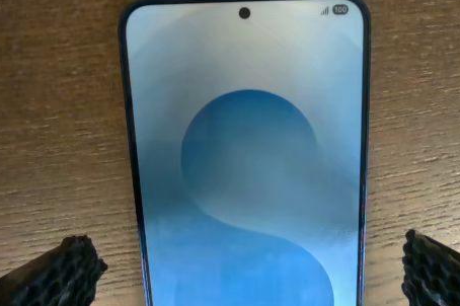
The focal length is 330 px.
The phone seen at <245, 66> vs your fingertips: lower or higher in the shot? higher
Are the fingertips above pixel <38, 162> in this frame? no
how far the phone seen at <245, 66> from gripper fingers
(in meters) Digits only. 0.056
